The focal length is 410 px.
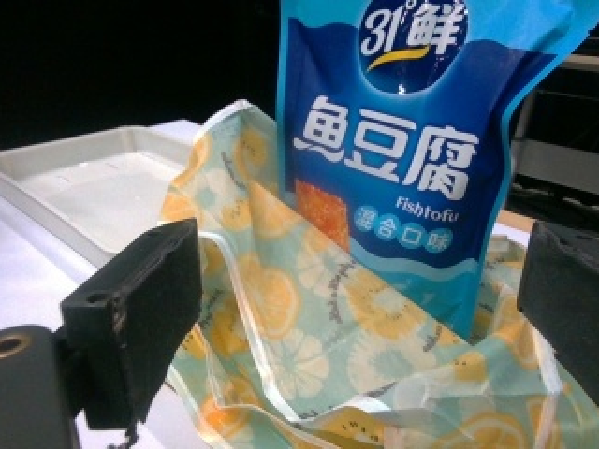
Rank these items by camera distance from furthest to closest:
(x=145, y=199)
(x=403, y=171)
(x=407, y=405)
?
(x=145, y=199) > (x=403, y=171) > (x=407, y=405)

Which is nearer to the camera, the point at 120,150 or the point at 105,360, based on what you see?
the point at 105,360

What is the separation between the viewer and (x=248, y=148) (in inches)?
12.10

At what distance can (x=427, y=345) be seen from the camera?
0.701 ft

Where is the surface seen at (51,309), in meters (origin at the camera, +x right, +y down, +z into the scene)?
(-0.187, 0.064, 0.315)

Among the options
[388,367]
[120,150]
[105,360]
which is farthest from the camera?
[120,150]

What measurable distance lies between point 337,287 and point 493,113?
121 mm

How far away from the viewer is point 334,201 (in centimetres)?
25.8

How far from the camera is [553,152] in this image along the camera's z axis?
1.54m

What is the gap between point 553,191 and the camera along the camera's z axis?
1921mm

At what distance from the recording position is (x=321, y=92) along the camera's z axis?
26.4cm

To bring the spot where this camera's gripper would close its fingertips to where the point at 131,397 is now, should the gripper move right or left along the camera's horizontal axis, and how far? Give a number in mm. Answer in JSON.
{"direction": "left", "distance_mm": 43}

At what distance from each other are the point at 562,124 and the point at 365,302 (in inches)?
68.13

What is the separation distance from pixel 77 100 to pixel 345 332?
110.8cm

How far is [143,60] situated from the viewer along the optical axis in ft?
3.90

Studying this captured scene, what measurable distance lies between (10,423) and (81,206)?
47.1 cm

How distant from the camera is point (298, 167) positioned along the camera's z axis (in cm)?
27.9

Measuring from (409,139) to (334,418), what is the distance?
0.482 feet

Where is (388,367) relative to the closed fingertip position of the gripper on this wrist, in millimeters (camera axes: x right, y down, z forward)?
(31, 66, 92)

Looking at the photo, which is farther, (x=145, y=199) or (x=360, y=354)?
(x=145, y=199)

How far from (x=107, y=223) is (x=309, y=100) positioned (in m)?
0.28

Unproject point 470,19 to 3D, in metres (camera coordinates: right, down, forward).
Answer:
(0.087, -0.104, 0.202)

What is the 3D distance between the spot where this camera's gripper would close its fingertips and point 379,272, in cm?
13.9

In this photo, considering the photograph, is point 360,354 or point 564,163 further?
point 564,163

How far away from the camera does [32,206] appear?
0.43 metres

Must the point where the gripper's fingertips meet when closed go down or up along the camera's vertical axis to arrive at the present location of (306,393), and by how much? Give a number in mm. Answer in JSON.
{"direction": "down", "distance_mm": 74}

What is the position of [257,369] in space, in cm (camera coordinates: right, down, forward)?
(-2.1, 7.4, 20.9)
